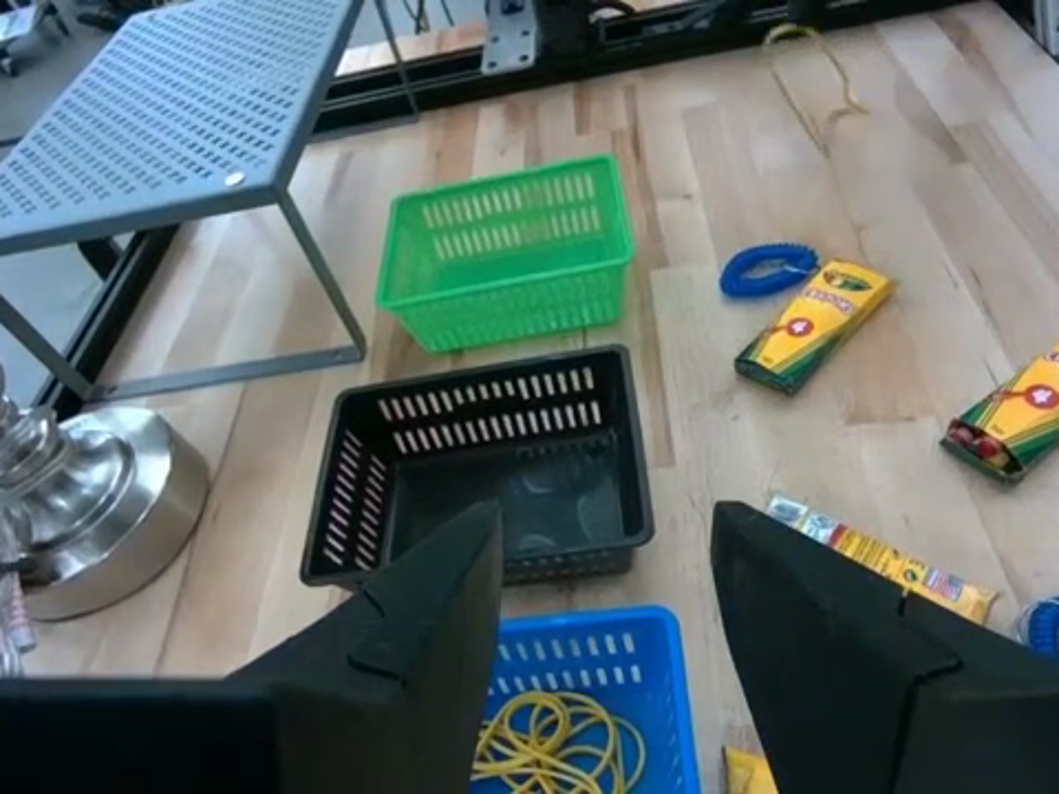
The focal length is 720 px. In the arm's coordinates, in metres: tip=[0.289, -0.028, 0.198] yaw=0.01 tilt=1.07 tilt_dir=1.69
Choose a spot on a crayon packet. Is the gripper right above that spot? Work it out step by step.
Crayon packet: pixel (1004, 433)
Going straight down, the gripper lands: below the image
Error right in the image ≈ 0.162 m
Error up in the image ≈ 0.142 m
Image right, in the arm's axes = (cos(yaw), sin(yaw)) = (cos(0.01), sin(0.01)) = (1.000, 0.010)
Image up, in the arm's axes = (-sin(yaw), cos(yaw)) = (-0.010, 1.000)
Move = error right × image right + error up × image up = 0.162 × (1.000, 0.010) + 0.142 × (-0.010, 1.000) = (0.161, 0.144) m
Goal = tip + move = (0.289, -0.028) + (0.161, 0.144) = (0.450, 0.116) m
Distance to move = √(0.161² + 0.144²) = 0.216 m
Lined up (within 0.02 m)? 0.216 ≥ 0.02, so no
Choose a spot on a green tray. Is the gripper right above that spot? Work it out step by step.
Green tray: pixel (508, 245)
Going straight down, the gripper lands: below the image
Error right in the image ≈ -0.078 m
Error up in the image ≈ 0.353 m
Image right, in the arm's axes = (cos(yaw), sin(yaw)) = (cos(0.01), sin(0.01)) = (1.000, 0.010)
Image up, in the arm's axes = (-sin(yaw), cos(yaw)) = (-0.010, 1.000)
Move = error right × image right + error up × image up = -0.078 × (1.000, 0.010) + 0.353 × (-0.010, 1.000) = (-0.082, 0.352) m
Goal = tip + move = (0.289, -0.028) + (-0.082, 0.352) = (0.207, 0.324) m
Distance to move = √((-0.082)² + 0.352²) = 0.361 m
Lined up (within 0.02 m)? 0.361 ≥ 0.02, so no
